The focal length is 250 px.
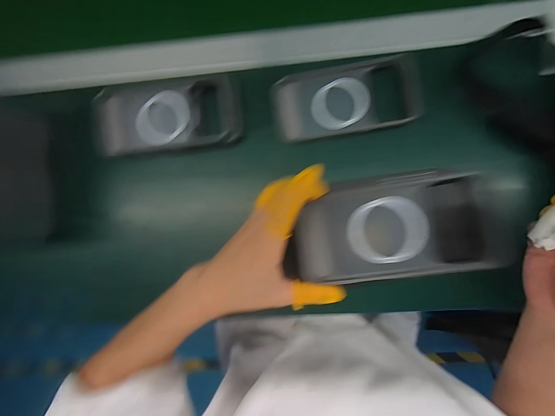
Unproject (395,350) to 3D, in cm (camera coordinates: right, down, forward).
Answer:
(12.2, 14.7, 25.4)

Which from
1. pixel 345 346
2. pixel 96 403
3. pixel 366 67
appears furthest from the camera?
pixel 366 67

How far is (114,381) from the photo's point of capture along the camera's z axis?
0.205 meters

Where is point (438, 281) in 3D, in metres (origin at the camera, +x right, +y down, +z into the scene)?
(0.236, 0.107, 0.360)

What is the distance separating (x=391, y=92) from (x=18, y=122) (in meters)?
0.423

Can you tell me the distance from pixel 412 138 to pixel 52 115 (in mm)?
457

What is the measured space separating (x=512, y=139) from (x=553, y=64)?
0.326 feet

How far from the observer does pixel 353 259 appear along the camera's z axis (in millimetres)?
217

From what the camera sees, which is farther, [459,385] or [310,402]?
[459,385]

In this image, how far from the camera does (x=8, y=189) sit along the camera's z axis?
0.853 feet

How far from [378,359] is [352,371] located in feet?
0.105

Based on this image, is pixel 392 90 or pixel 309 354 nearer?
pixel 309 354

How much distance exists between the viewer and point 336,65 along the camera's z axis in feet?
0.943

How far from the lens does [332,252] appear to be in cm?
21.5

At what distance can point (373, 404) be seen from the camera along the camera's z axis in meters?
0.194

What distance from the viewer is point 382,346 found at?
0.256 meters

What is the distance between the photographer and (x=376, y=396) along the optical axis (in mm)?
200

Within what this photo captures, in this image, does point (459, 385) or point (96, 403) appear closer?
point (96, 403)

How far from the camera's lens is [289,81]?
285 millimetres

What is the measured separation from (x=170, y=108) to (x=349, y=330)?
0.326m

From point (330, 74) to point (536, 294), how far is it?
0.303 metres

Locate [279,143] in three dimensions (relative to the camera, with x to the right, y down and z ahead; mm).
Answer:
(2, -77, 293)

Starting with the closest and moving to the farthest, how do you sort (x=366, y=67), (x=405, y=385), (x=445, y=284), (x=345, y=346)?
(x=405, y=385) → (x=345, y=346) → (x=366, y=67) → (x=445, y=284)
